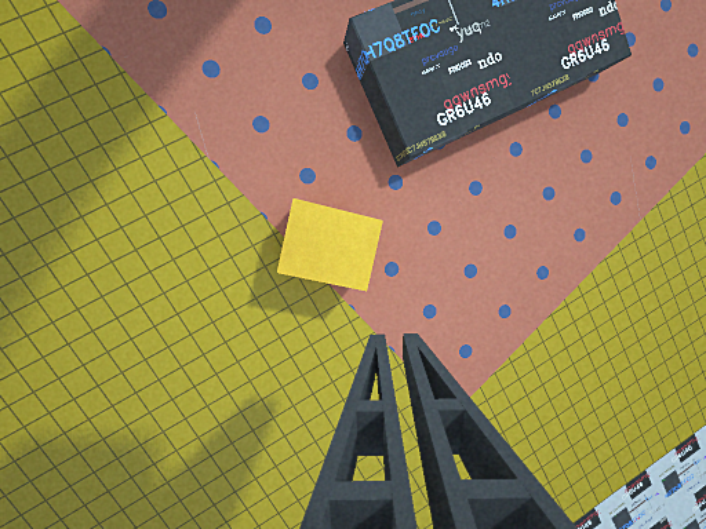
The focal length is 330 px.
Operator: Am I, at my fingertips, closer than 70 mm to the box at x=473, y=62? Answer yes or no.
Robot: No.
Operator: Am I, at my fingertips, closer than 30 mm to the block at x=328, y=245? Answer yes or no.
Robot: No.
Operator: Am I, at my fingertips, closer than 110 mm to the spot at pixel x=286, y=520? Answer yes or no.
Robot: No.
